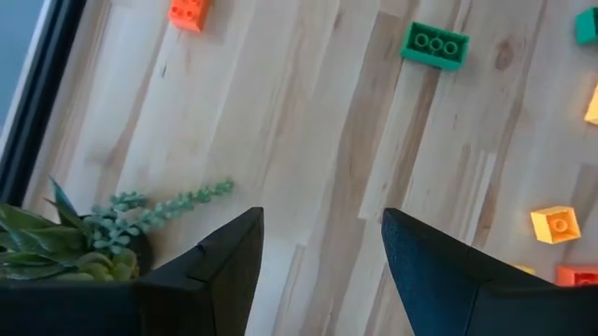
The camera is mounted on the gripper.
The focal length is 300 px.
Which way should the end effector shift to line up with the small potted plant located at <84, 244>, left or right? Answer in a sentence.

With respect to the fingers, the small potted plant located at <84, 244> is located on the left.

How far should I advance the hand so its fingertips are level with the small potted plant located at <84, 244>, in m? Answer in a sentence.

The forward distance from the fingertips along the gripper's pointing direction to the small potted plant located at <84, 244> is 0.125 meters.

